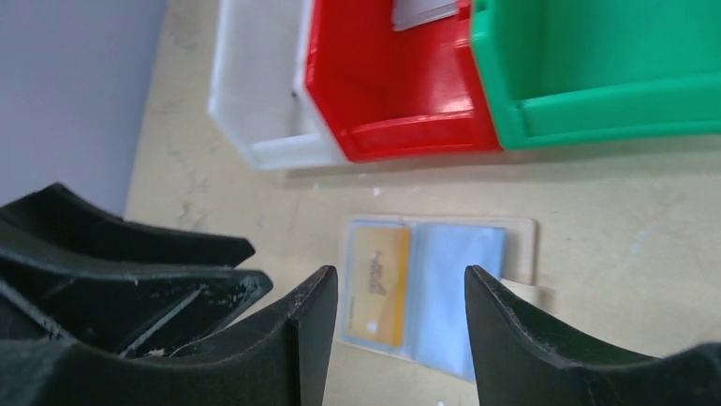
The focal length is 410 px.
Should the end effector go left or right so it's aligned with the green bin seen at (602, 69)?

Right.

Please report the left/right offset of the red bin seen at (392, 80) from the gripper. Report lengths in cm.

0.8 cm left.

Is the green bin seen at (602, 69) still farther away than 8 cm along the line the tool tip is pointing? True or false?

True.

